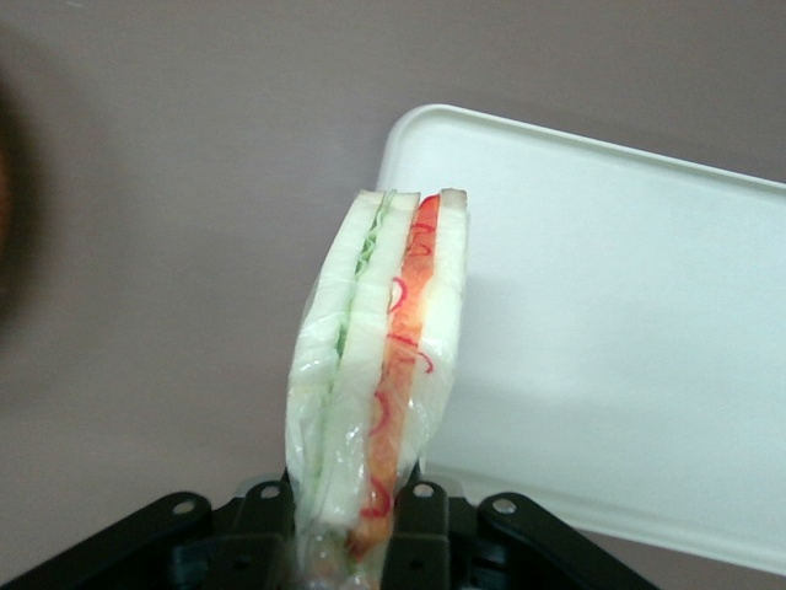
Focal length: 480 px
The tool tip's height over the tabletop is 18 cm.
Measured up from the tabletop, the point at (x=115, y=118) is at 0 cm.
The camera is 34 cm above the tabletop.
